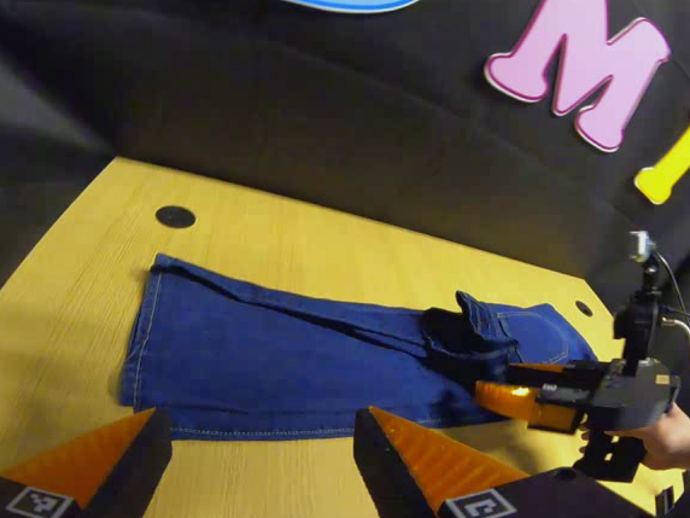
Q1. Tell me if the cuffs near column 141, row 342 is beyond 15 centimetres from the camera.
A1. yes

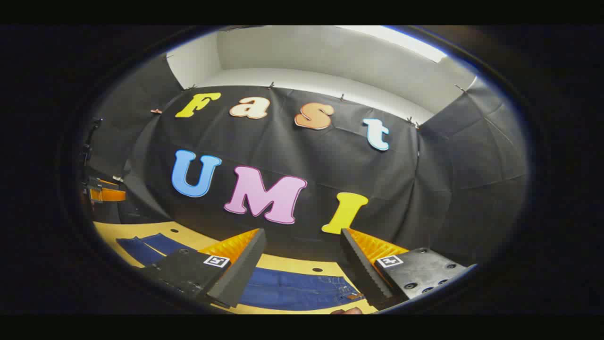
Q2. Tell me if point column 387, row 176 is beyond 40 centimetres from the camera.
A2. yes

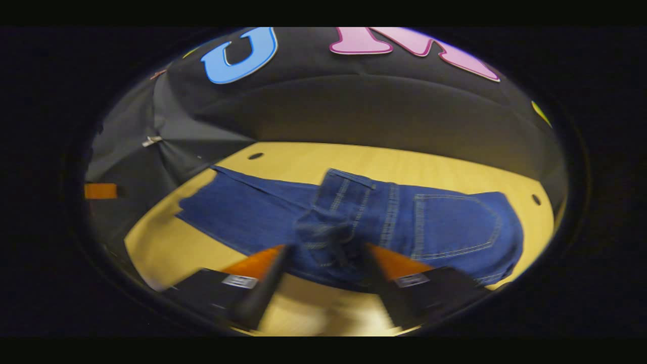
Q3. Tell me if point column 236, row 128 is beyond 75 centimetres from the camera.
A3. no

